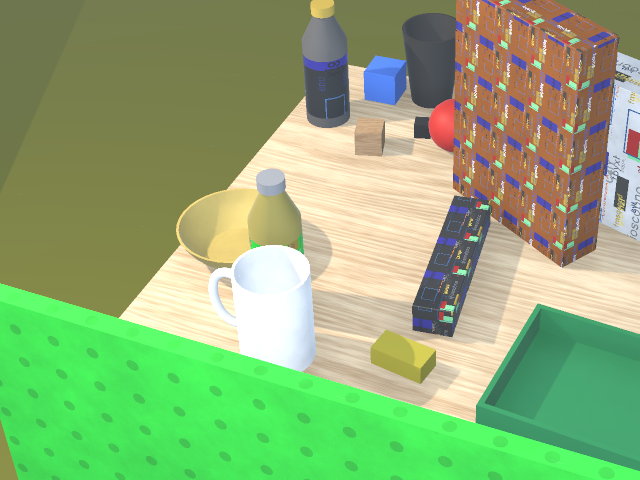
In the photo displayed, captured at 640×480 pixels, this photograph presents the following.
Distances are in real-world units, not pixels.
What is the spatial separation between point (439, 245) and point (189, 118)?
1924 mm

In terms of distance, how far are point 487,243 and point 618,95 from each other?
0.228m

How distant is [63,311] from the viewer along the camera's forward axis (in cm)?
112.8

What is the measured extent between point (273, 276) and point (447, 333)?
19.6 cm

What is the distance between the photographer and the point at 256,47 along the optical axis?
3528mm

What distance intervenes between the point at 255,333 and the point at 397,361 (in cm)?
15.0

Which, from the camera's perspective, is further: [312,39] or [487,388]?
[312,39]

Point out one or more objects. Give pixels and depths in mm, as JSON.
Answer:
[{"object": "cube", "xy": [385, 80], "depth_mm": 1703}]

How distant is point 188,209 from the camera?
4.916 feet

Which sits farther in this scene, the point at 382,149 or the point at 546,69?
the point at 382,149

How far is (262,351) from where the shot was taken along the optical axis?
130.8 centimetres

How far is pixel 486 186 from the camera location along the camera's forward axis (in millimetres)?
1505

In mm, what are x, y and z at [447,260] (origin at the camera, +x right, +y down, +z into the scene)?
(141, 23, 1407)

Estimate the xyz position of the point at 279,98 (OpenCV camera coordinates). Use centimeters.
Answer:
(-10.5, -36.8, 331.9)

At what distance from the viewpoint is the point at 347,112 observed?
169.0cm

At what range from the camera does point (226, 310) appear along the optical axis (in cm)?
136.2

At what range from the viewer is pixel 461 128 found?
1.501 m

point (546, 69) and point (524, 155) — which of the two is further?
point (524, 155)
